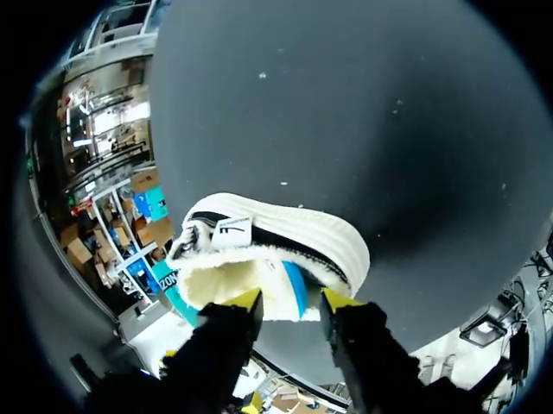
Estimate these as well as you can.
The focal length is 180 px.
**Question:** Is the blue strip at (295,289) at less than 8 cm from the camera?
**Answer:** nope

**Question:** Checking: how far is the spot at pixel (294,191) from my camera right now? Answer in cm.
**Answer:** ~15 cm

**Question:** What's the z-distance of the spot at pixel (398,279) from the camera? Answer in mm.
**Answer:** ~120 mm

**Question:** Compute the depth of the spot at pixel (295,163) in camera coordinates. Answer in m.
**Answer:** ~0.13 m

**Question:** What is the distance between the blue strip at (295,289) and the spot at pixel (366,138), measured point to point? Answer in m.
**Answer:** ~0.11 m

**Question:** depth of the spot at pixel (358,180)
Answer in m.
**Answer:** ~0.11 m

